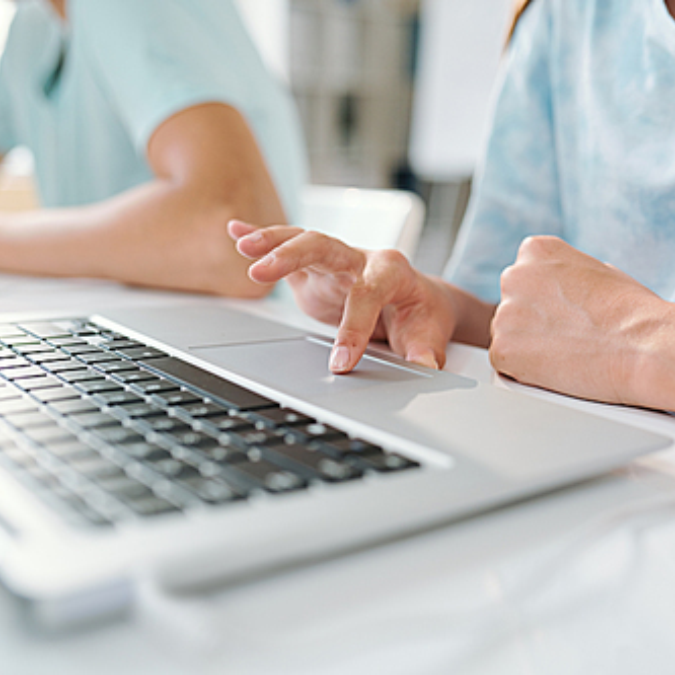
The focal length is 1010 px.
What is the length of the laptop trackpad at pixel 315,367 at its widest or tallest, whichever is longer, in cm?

Taking its longest dimension, the laptop trackpad at pixel 315,367 measures about 9.5 centimeters.

